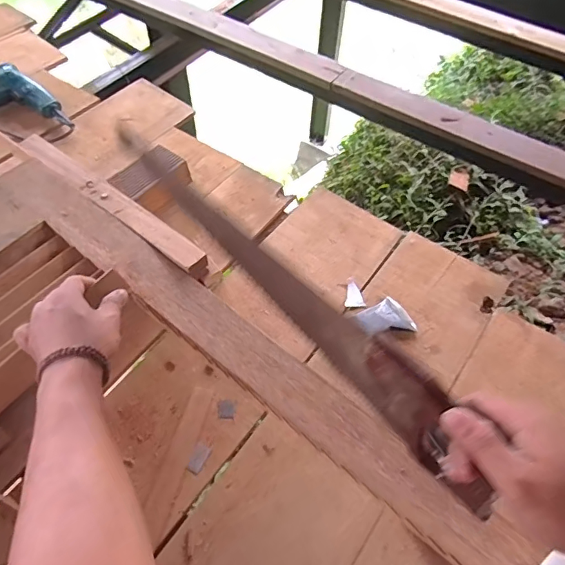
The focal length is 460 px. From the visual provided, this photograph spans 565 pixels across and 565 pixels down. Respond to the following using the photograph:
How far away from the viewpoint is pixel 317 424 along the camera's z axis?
0.484m

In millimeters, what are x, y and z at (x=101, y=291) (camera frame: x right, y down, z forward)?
(-199, 10, 509)

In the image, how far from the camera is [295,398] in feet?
1.623

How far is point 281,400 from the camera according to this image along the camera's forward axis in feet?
1.618

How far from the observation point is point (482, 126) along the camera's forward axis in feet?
3.436

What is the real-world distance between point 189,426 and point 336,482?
0.694 ft

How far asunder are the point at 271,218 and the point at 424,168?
155.6 centimetres

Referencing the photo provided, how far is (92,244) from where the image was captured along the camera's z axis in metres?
0.567

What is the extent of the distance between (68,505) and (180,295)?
0.284 meters

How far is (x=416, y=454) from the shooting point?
40.3 cm

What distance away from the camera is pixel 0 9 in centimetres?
121.2

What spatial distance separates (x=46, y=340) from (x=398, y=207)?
74.77 inches

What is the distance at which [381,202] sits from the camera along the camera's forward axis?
2182 mm

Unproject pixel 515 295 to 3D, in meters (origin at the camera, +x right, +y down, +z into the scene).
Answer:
(0.972, 0.055, 1.929)

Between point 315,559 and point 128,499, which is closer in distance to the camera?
point 128,499

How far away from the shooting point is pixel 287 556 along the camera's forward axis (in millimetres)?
550

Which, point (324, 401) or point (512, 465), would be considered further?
point (324, 401)

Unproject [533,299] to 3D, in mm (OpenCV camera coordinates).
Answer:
(1034, 71, 1910)

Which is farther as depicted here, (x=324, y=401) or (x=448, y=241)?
(x=448, y=241)

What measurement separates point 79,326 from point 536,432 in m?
0.380

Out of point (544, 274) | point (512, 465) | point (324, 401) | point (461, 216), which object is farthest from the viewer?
point (461, 216)

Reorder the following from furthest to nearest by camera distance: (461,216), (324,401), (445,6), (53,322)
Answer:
(461,216) > (445,6) > (324,401) > (53,322)

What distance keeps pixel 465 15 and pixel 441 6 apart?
7.5 cm
